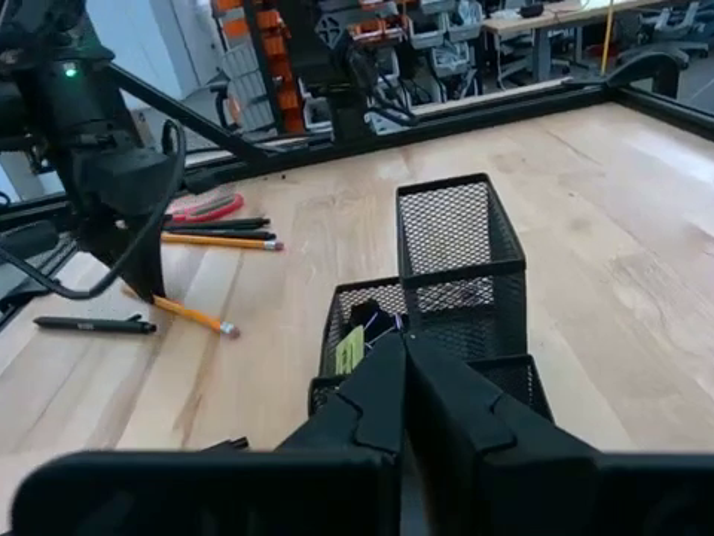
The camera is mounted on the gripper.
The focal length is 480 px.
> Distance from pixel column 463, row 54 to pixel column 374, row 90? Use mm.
1718 millimeters
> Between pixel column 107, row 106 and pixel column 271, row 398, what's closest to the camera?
Pixel column 271, row 398
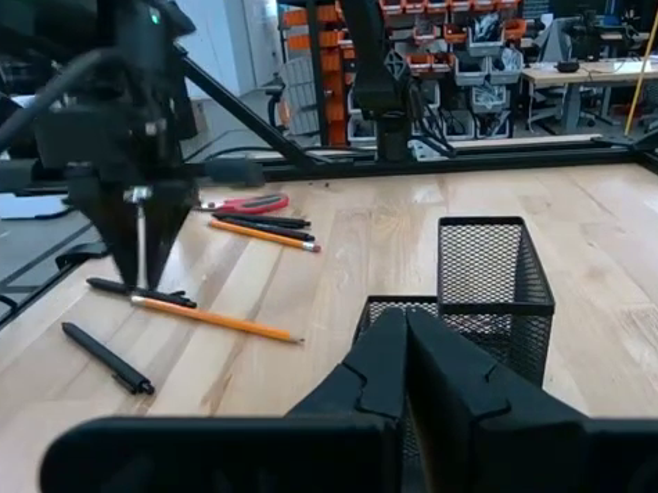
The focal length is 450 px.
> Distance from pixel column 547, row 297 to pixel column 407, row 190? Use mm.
444 millimeters
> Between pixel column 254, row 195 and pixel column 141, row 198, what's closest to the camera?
Pixel column 141, row 198
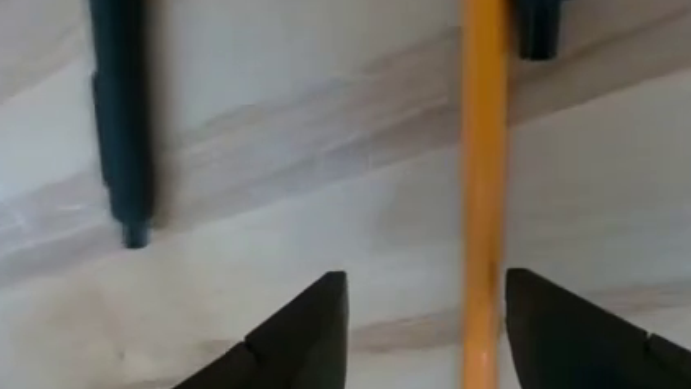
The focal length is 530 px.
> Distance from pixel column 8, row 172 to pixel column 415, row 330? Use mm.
118 millimeters
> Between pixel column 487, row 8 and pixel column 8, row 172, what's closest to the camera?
Pixel column 487, row 8
